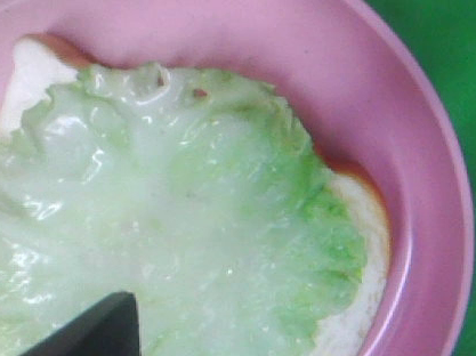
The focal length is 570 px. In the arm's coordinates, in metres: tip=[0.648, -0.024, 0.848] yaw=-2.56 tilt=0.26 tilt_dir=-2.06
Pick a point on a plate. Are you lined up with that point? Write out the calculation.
Plate: pixel (244, 5)
Going straight down, the gripper lands at: (274, 245)
Error right in the picture: about -0.006 m
Error up in the picture: about 0.071 m
Picture right, in the arm's axes = (cos(yaw), sin(yaw)) = (cos(-2.56), sin(-2.56)) = (-0.836, -0.549)
Picture up, in the arm's axes = (-sin(yaw), cos(yaw)) = (0.549, -0.836)
Move = error right * picture right + error up * picture up = -0.006 * (-0.836, -0.549) + 0.071 * (0.549, -0.836) = (0.044, -0.056) m
Target = tip + move = (0.648, -0.024) + (0.044, -0.056) = (0.692, -0.080) m
Length of the move = sqrt(0.044^2 + (-0.056)^2) = 0.071 m
Lined up (within 0.02 m)? 0.071 >= 0.02, so no
